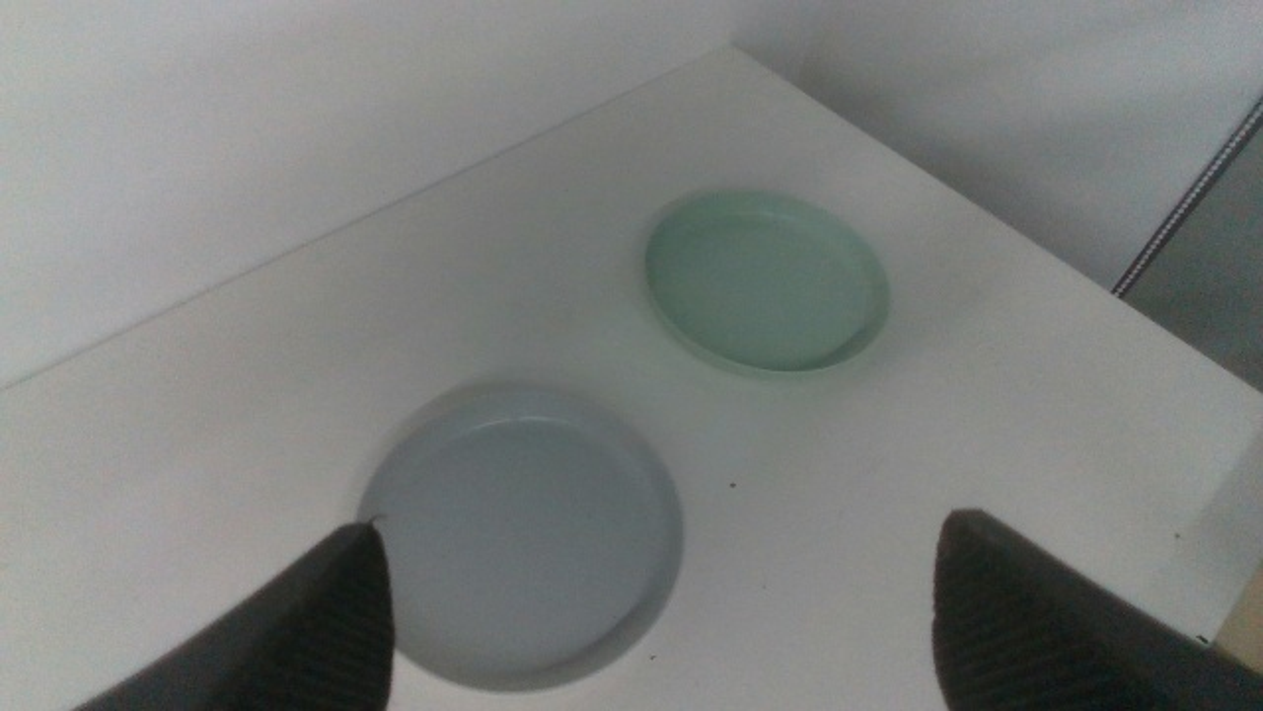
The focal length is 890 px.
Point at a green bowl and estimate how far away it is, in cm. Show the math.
Location: (766, 277)
Edge pixels: (648, 241), (882, 319)
Size in pixels = sqrt((882 - 648)^2 + (319 - 241)^2) = 247 px
True size ≈ 18.5 cm
Depth = focal length * true size / size in pixels = 890 * 18.5 / 247 = 66.7 cm
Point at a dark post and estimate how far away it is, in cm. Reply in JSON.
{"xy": [1194, 188], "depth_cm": 77.6}
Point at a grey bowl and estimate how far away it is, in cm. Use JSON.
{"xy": [523, 534], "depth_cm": 52.7}
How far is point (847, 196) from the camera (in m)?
0.76
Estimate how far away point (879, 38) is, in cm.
93.3
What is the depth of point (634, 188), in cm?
74.3
